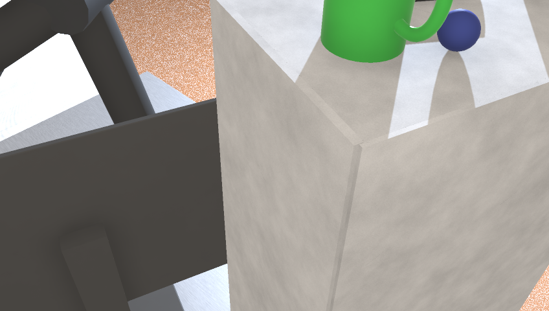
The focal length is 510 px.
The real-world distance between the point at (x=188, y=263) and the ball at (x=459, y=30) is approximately 56.8 centimetres.
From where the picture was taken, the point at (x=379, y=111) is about 33.2 centimetres away.
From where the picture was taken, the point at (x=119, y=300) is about 73.5 centimetres away.
